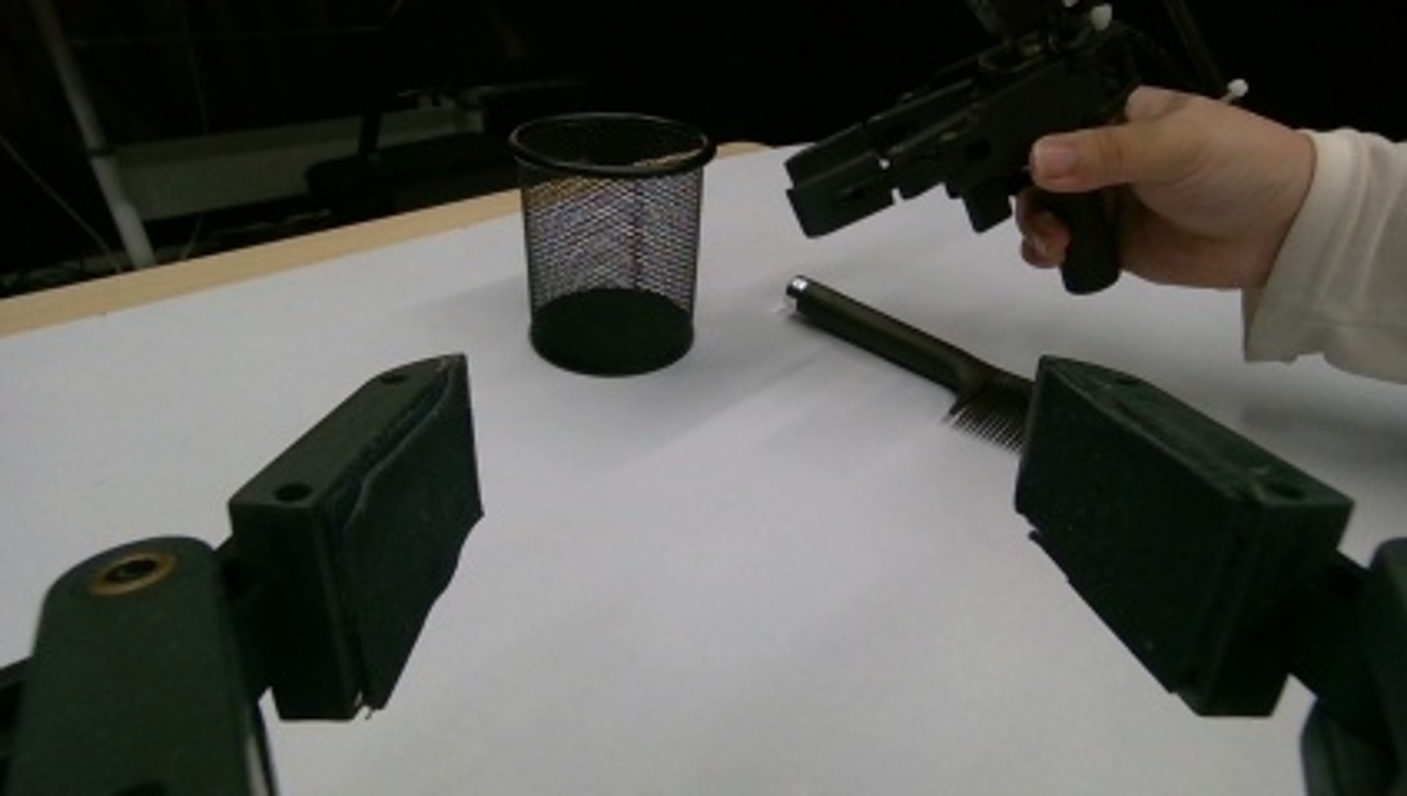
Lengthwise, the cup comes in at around 12.7 cm.
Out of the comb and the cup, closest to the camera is the cup.
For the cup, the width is 7.6 cm.
